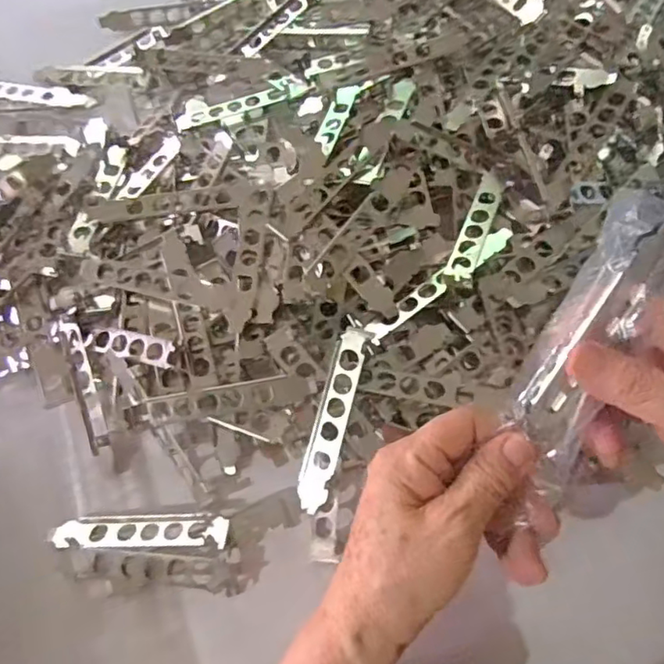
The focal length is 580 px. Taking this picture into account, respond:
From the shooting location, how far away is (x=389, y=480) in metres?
0.288

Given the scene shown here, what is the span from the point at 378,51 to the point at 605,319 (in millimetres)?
302

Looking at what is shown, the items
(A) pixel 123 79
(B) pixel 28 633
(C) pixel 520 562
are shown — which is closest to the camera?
(C) pixel 520 562

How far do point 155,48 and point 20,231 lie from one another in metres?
0.205

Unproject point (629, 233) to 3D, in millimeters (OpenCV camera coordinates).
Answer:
(136, -45, 267)

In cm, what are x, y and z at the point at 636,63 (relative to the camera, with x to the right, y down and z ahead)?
(23.6, -20.8, 45.3)

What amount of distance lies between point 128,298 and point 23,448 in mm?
123

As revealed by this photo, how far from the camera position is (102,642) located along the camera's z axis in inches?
13.71

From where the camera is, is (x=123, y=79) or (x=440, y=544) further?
(x=123, y=79)

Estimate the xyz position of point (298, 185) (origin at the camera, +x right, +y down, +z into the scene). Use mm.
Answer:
(-23, -102, 405)

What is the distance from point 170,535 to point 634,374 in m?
0.278

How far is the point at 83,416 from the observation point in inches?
15.77

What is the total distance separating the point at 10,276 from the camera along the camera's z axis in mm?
436

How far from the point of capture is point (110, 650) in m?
0.347

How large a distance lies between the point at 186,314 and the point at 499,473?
0.735ft

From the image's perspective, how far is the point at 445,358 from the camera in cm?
39.0

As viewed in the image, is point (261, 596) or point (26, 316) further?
point (26, 316)

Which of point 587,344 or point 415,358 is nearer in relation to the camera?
point 587,344

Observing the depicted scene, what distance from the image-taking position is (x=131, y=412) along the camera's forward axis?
0.375m

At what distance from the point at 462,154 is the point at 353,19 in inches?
6.69

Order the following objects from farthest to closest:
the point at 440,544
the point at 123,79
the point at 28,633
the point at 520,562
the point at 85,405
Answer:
the point at 123,79, the point at 85,405, the point at 28,633, the point at 520,562, the point at 440,544

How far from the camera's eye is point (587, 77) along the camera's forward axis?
0.445 metres

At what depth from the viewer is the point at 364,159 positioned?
1.349 feet
